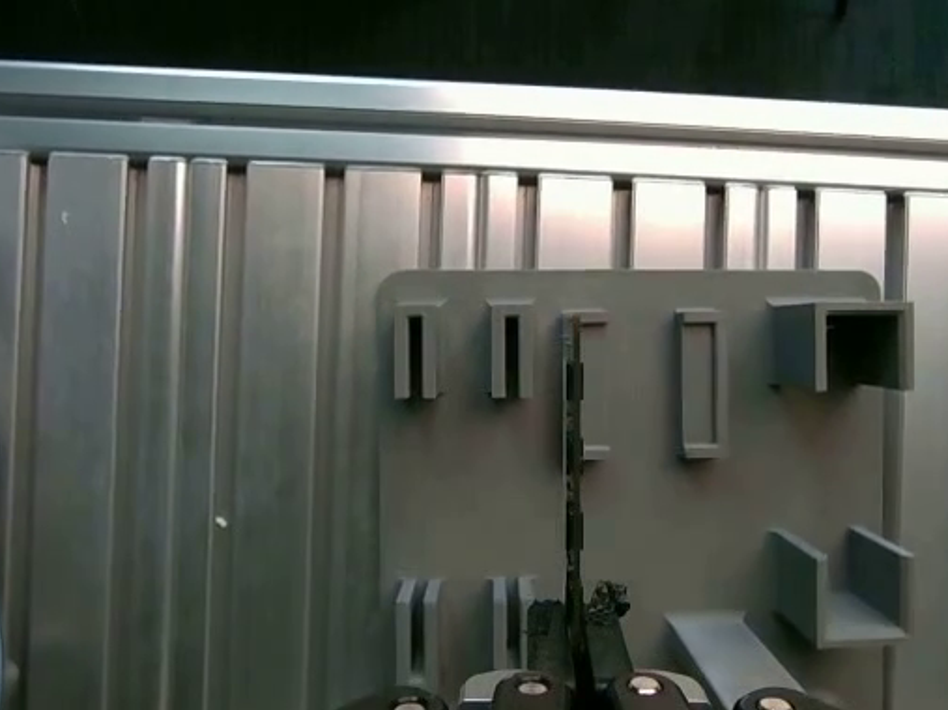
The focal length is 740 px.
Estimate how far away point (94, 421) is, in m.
0.294
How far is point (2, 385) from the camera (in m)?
0.291
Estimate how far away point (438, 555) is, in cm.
29.8
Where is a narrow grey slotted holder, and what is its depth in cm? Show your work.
Location: (735, 408)
Endpoints: (381, 490), (881, 494)
Span in pixels = √((881 − 381)² + (494 − 490)²) = 500 px
Physical span ≈ 20.7 cm
Distance = focal length × physical span ÷ span in pixels = 740 × 20.7 ÷ 500 = 30.6 cm
